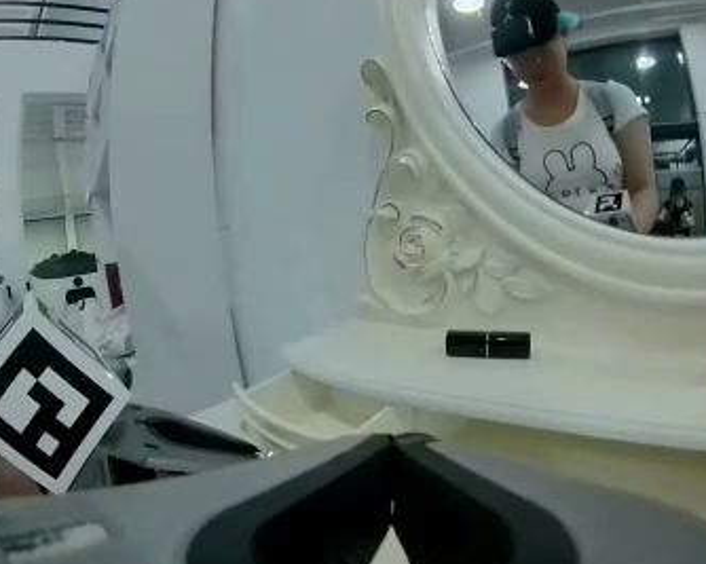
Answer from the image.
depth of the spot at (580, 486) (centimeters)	6.0
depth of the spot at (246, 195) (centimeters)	67.4
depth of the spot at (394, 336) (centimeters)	35.2
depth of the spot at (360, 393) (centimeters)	25.2
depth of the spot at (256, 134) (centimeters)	61.3
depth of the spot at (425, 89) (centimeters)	29.4
